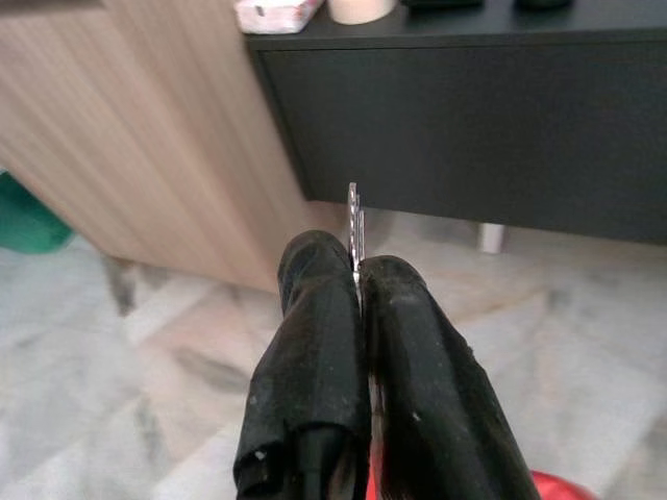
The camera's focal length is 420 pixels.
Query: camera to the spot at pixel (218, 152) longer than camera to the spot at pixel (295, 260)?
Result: Yes.
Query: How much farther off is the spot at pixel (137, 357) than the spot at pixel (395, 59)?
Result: 42.8 cm.
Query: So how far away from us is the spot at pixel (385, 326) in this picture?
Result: 6.7 cm.
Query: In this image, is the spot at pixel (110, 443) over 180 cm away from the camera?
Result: No.
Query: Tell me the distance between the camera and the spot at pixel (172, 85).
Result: 51.8 cm.
